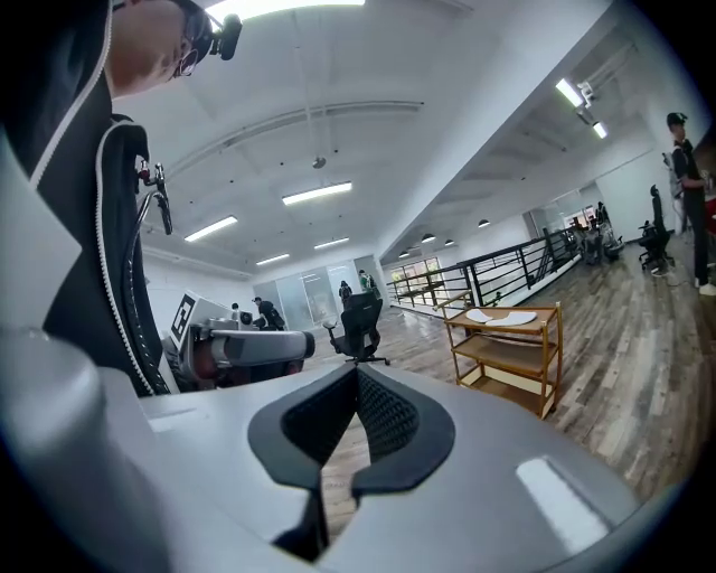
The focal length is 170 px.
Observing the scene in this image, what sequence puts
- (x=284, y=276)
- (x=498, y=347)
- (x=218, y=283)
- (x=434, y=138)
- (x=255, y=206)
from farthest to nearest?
1. (x=284, y=276)
2. (x=218, y=283)
3. (x=255, y=206)
4. (x=434, y=138)
5. (x=498, y=347)

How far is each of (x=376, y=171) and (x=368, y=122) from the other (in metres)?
1.38

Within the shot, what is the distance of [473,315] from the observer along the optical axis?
0.97 m

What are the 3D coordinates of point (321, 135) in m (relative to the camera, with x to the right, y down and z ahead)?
(-0.608, -2.306, 2.225)

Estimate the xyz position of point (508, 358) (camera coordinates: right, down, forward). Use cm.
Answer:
(82.3, 44.5, 69.7)

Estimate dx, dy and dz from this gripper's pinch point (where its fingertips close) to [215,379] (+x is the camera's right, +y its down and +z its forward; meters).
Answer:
(-0.147, 0.056, 0.025)

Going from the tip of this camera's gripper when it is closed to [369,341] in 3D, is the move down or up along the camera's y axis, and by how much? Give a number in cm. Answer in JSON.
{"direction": "down", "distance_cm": 66.2}

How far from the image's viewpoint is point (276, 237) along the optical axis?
5603 millimetres

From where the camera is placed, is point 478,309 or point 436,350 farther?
point 436,350

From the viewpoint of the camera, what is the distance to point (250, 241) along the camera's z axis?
5074 mm

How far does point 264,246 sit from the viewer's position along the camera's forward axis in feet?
19.31

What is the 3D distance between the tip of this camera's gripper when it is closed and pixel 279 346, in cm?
6.7

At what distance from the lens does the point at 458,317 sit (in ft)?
3.56

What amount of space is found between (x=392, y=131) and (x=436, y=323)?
3651mm

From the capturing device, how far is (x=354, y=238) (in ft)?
20.31

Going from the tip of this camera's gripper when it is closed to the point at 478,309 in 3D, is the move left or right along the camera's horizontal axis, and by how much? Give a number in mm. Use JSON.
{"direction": "right", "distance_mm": 804}

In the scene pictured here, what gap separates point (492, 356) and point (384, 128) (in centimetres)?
339.5

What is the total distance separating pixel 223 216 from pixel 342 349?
4.13m

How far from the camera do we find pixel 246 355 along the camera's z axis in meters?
0.12

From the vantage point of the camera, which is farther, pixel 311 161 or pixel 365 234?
pixel 365 234

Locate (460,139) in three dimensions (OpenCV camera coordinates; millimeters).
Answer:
(1210, -1662, 1494)

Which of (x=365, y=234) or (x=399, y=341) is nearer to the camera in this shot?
(x=399, y=341)

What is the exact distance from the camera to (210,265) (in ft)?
12.02

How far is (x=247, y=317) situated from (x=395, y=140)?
144.91 inches

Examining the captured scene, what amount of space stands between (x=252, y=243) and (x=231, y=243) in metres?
0.74

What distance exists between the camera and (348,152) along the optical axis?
2767mm

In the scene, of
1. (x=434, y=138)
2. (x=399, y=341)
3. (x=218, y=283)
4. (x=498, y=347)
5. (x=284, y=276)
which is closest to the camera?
(x=498, y=347)
